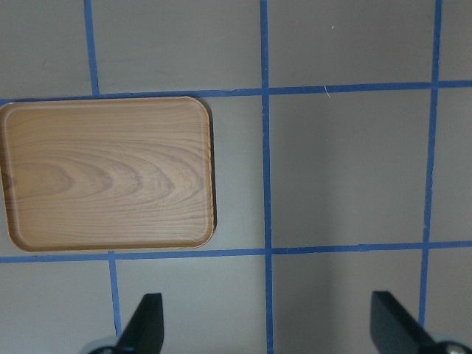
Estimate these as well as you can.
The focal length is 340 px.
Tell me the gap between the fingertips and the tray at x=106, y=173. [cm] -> 40.7 centimetres away.
